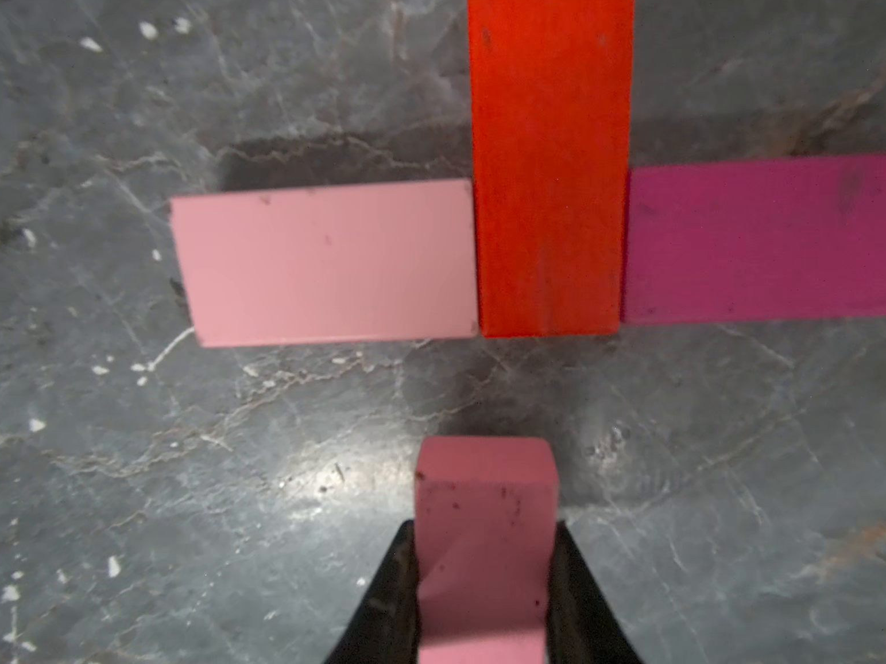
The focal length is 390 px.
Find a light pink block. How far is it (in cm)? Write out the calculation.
Location: (340, 263)
Edges: (183, 272), (474, 257)
Apparent size = √((474 − 183)² + (272 − 257)²) = 291 px
Physical size ≈ 5.9 cm
Depth = focal length × physical size / apparent size = 390 × 5.9 / 291 = 7.9 cm
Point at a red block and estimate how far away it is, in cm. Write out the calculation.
Location: (550, 34)
Edges: (474, 160), (627, 156)
Apparent size = √((627 − 474)² + (160 − 156)²) = 153 px
Physical size ≈ 2.8 cm
Depth = focal length × physical size / apparent size = 390 × 2.8 / 153 = 7.1 cm
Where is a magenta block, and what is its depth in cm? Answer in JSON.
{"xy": [815, 237], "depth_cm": 7.3}
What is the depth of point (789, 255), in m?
0.074
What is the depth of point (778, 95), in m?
0.080
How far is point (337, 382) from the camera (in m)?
0.099
